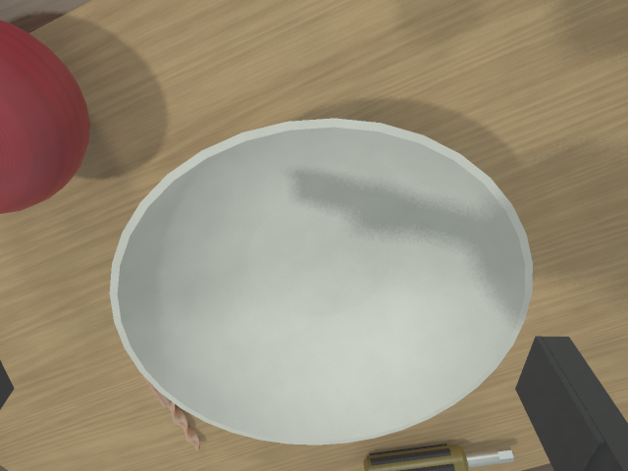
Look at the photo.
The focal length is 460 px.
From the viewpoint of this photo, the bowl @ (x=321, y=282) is 0.238 m away.
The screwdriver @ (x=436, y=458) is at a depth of 0.310 m.
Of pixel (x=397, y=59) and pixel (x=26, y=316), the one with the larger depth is pixel (x=26, y=316).
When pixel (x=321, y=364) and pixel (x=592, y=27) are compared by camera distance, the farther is pixel (x=321, y=364).
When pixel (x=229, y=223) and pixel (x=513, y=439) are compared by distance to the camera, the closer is pixel (x=229, y=223).
